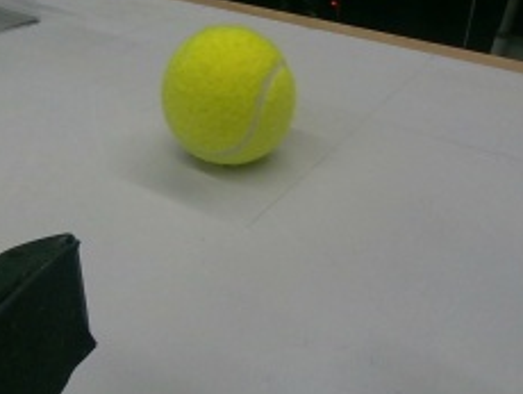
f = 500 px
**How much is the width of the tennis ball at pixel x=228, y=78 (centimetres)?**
Around 6.1 centimetres, I'd say.

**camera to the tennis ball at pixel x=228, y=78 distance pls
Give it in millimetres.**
Close to 213 millimetres.

